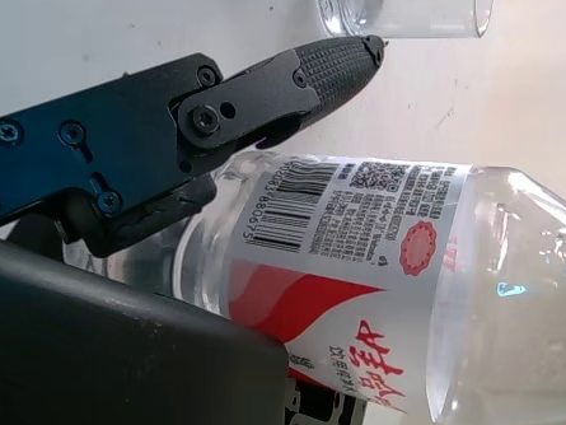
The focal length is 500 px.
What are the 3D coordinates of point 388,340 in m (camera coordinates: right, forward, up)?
(0.019, 0.091, -0.023)

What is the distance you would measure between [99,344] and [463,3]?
0.253 meters

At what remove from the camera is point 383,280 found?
89 mm

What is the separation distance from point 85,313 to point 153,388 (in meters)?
0.014

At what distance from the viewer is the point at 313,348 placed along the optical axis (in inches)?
3.82

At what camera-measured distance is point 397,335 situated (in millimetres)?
90

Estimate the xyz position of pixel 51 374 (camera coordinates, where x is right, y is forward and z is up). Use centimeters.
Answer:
(-2.6, 5.4, -1.8)

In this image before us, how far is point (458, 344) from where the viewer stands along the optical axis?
8.9 cm

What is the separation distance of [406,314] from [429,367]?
0.036 ft

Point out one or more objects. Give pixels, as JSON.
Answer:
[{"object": "red-and-white label", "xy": [346, 265]}]

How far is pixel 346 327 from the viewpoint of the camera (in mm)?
93

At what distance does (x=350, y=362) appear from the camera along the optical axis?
96mm

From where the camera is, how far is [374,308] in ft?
0.295

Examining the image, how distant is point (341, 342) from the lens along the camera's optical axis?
0.095 m
